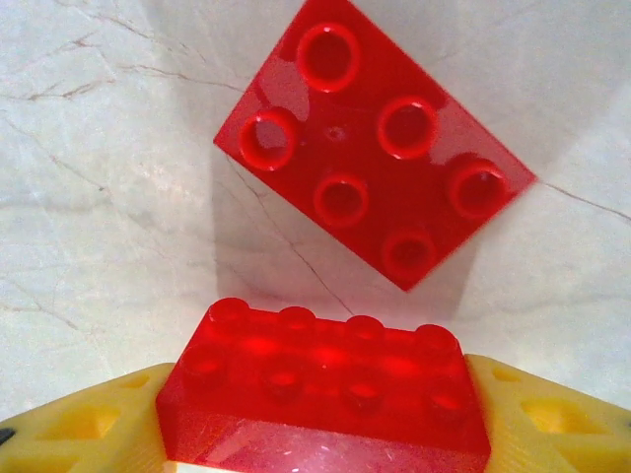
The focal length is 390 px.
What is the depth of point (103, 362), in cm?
12.4
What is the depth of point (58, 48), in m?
0.08
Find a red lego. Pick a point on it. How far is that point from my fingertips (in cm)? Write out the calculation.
Where the fingertips would meet: pixel (317, 383), depth ≈ 9.3 cm
Red lego: pixel (342, 125), depth ≈ 6.3 cm
Ahead = object depth − fingertip depth = 6.3 − 9.3 = -3.0 cm
Right of the fingertips ≈ 0.4 cm
Down from the fingertips ≈ -5.3 cm
Distance = √(ahead² + right² + down²) = √((-3.0)² + 0.4² + (-5.3)²) = 6.1 cm
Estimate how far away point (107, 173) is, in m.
0.09
